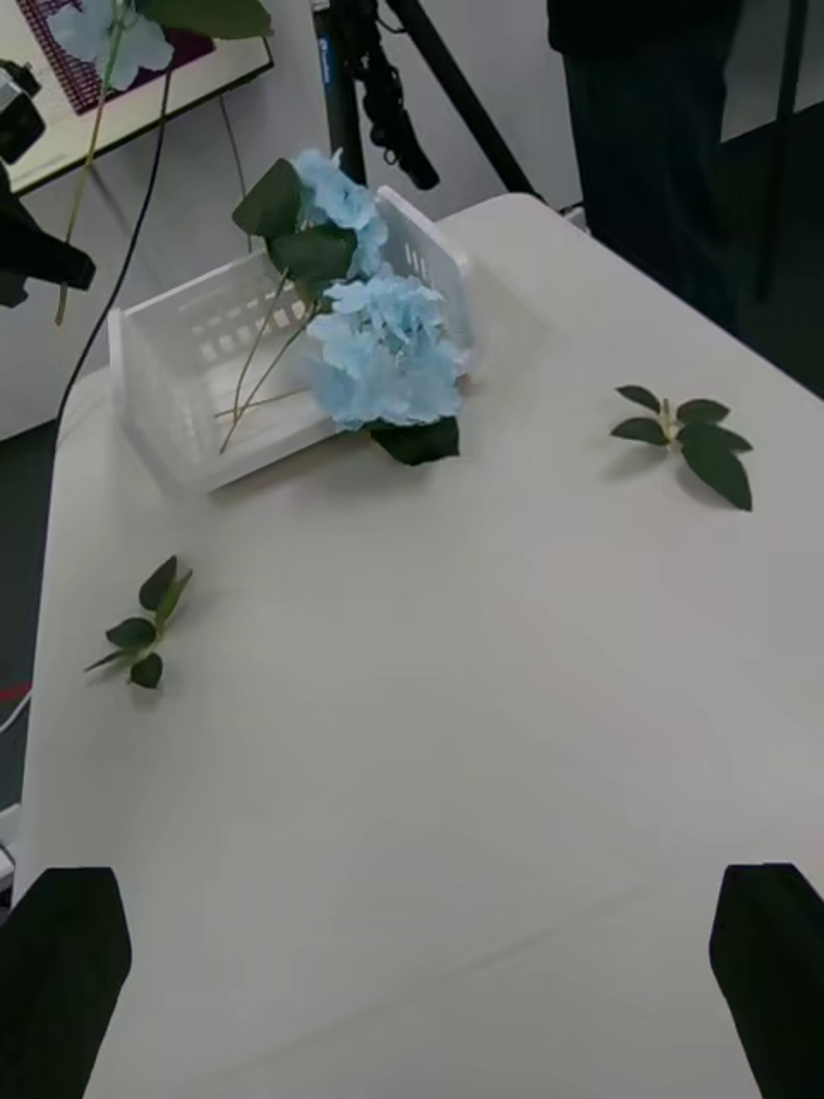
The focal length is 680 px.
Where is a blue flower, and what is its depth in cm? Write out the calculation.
Location: (325, 189)
Edges: (299, 157), (382, 266)
Size in the image = sqrt((382 - 299)^2 + (266 - 157)^2) = 137 px
Actual size ≈ 13.9 cm
Depth = focal length * actual size / size in the image = 680 * 13.9 / 137 = 69.0 cm
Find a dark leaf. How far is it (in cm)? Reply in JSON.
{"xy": [153, 593], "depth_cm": 62.0}
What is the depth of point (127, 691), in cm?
56.6
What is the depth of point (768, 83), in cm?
207.7
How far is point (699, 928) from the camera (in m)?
0.35
